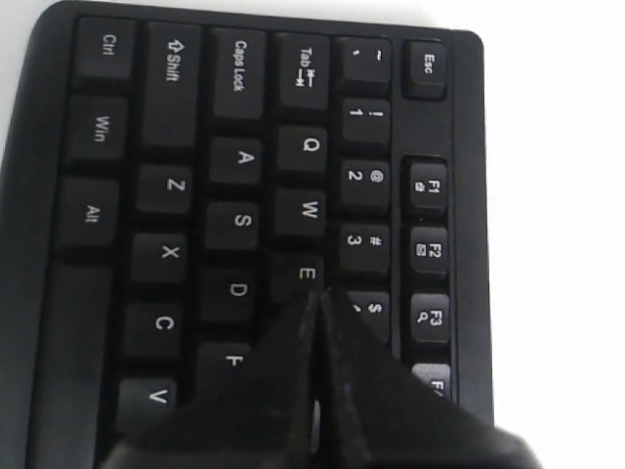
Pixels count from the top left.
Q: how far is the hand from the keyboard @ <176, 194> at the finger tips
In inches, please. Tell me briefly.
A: Approximately 2.3 inches.
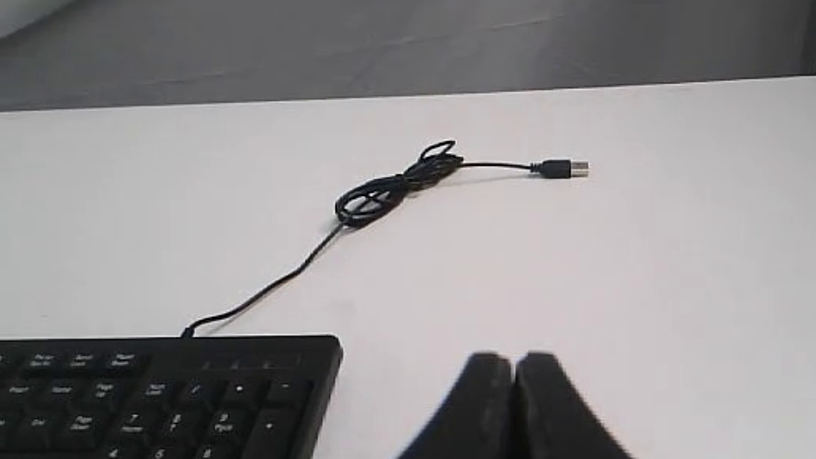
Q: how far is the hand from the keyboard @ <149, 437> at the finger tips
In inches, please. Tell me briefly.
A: Approximately 10.3 inches.
